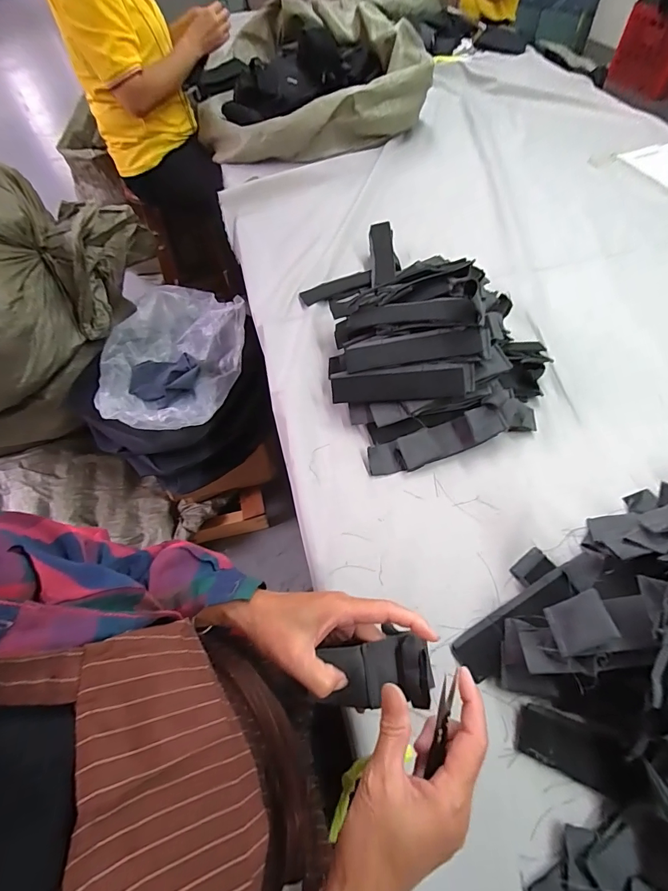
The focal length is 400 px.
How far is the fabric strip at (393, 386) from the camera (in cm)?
56.7
